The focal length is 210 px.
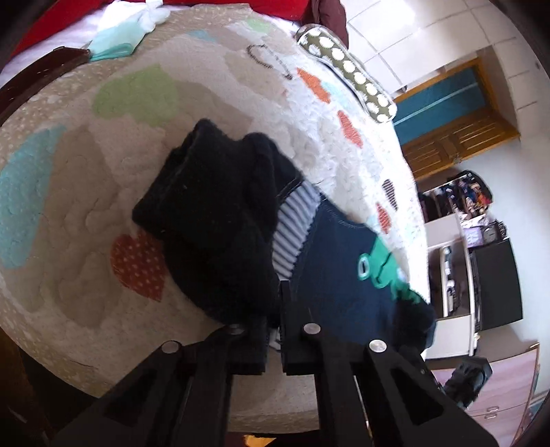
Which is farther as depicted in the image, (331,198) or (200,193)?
(331,198)

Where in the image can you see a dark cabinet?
(495, 281)

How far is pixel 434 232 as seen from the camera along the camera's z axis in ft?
4.648

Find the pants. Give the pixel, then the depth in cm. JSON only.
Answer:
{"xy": [220, 220], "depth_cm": 9.3}

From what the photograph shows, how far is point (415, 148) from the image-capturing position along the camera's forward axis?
2423mm

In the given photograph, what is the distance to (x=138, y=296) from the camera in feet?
0.335

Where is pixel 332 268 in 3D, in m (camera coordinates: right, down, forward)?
(0.054, 0.034, 0.189)

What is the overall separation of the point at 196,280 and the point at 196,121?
0.132m

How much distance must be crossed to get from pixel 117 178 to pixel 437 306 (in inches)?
75.43

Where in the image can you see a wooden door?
(453, 134)

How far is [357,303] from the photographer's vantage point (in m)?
0.209

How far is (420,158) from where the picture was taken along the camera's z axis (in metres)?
2.235

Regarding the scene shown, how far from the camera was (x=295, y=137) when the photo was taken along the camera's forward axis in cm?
24.2

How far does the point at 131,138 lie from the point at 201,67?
0.430ft

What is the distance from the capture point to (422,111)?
2145 mm

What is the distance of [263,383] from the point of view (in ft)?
0.458

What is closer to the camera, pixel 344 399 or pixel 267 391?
pixel 344 399

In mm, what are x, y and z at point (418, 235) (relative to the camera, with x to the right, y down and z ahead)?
(387, 10, 470)

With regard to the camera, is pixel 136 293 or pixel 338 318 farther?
pixel 338 318

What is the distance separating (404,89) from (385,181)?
2.473 m
